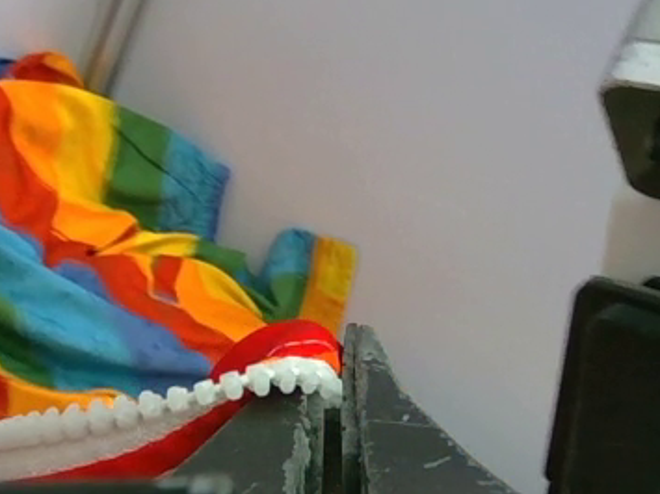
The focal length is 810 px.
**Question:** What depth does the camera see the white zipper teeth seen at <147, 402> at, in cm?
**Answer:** About 10.2 centimetres.

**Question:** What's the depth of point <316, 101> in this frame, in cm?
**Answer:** About 69.1 centimetres from the camera.

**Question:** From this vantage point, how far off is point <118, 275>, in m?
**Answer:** 0.569 metres, roughly.

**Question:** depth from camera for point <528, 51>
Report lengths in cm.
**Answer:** It's about 61.1 centimetres away.

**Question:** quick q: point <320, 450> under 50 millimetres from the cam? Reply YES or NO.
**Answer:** NO

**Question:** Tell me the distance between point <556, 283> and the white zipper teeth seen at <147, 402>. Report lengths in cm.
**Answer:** The distance is about 55.9 centimetres.

